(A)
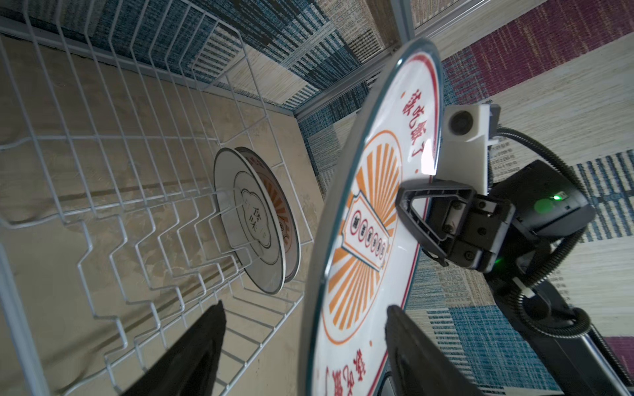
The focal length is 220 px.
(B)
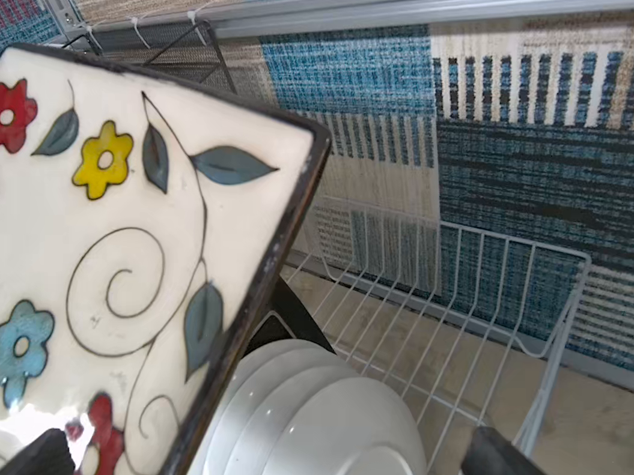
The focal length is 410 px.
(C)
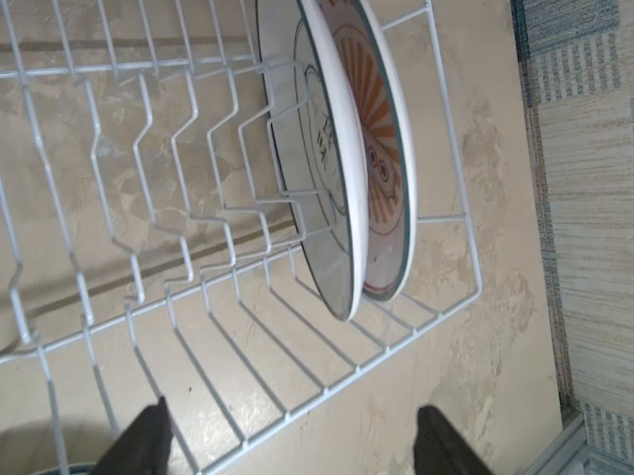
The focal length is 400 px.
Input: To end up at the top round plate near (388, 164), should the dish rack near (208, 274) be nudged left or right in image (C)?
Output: right
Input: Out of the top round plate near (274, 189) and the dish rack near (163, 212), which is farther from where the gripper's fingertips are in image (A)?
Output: the dish rack
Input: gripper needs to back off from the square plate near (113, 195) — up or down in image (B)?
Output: down
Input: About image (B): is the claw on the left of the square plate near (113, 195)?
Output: no
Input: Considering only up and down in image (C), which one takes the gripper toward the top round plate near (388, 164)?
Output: up
